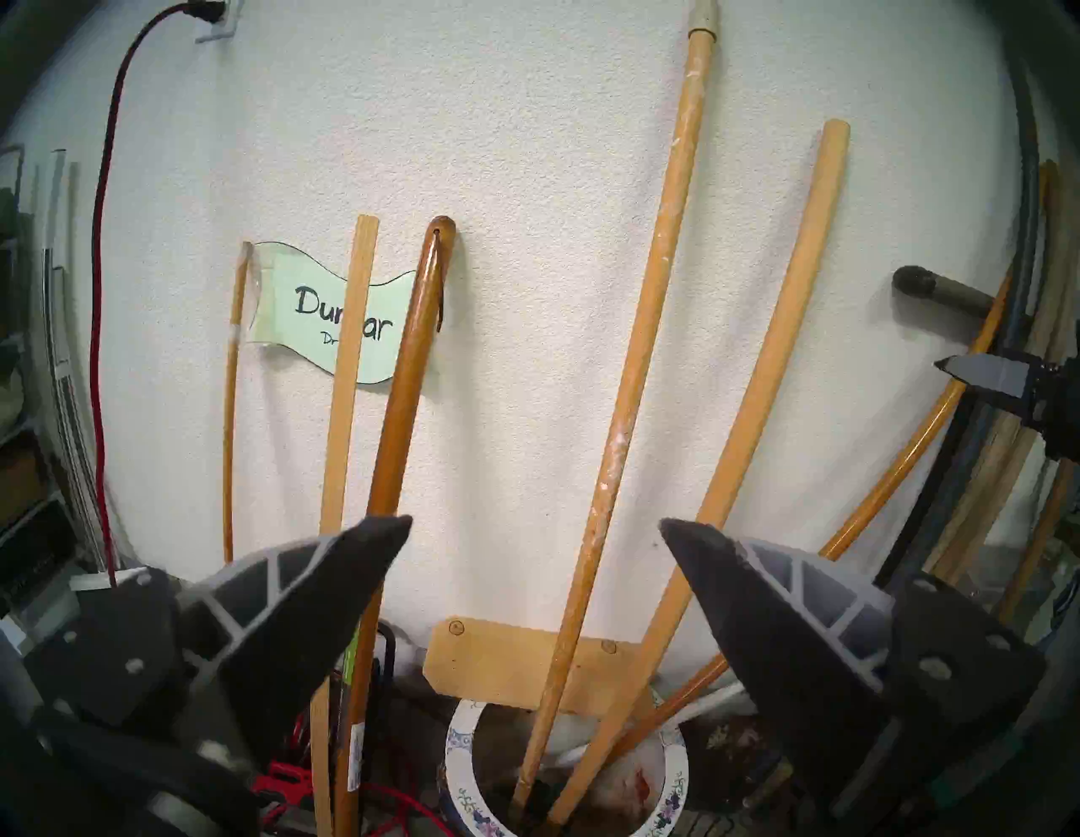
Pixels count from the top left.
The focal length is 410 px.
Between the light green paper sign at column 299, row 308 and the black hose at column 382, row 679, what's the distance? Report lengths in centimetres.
Measured point to point, the light green paper sign at column 299, row 308 and the black hose at column 382, row 679 are 61.8 centimeters apart.
